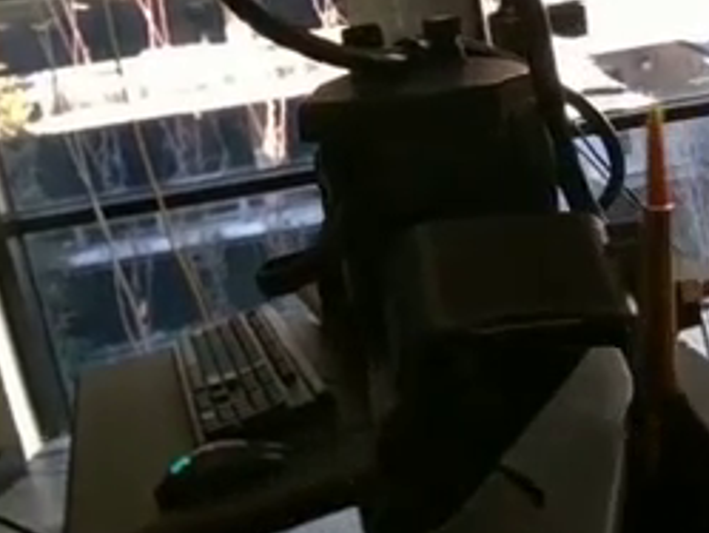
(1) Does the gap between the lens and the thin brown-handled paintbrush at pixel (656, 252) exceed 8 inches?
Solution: No
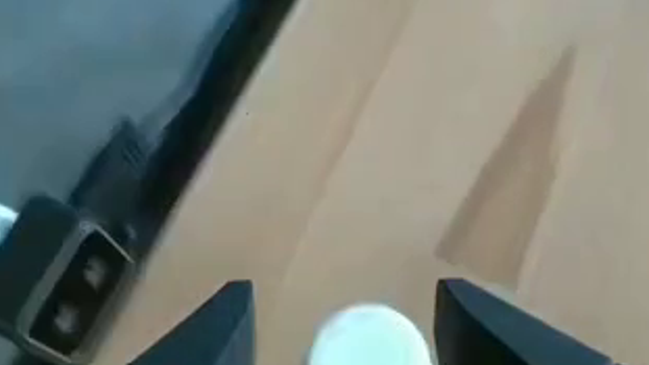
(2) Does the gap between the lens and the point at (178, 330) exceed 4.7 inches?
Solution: No
